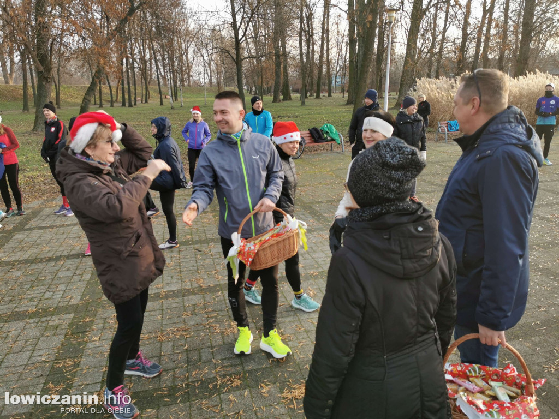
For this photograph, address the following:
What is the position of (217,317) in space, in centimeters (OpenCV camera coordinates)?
(-65, 113, 399)

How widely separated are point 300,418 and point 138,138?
100 inches

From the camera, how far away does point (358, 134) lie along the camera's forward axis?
8.41 metres

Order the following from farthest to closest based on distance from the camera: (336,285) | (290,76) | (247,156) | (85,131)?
(290,76), (247,156), (85,131), (336,285)

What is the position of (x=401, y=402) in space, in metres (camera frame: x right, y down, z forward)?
(0.49, 0.78, 1.54)

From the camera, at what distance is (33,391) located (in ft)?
9.95

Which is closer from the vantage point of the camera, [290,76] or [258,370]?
[258,370]

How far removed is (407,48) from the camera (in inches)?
753

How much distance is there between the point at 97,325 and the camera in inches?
155

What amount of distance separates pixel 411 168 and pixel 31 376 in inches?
138

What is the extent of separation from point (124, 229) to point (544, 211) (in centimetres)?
734

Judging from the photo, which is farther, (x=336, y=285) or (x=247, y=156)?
(x=247, y=156)

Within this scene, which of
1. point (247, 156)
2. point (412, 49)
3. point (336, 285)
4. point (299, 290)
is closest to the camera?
point (336, 285)

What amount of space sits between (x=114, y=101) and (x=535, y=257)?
54.0 m

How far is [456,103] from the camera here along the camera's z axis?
7.18 feet

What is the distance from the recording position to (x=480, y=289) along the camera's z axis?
2.01m

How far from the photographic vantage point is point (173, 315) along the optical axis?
13.3 feet

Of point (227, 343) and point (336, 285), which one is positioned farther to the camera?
point (227, 343)

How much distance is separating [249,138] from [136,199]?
1132 millimetres

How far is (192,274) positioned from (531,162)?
4053 millimetres

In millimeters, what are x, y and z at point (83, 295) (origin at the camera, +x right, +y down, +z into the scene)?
(-2347, 1031, 4551)

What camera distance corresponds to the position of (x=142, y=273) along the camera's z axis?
8.79 feet

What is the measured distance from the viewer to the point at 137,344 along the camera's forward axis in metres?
3.10
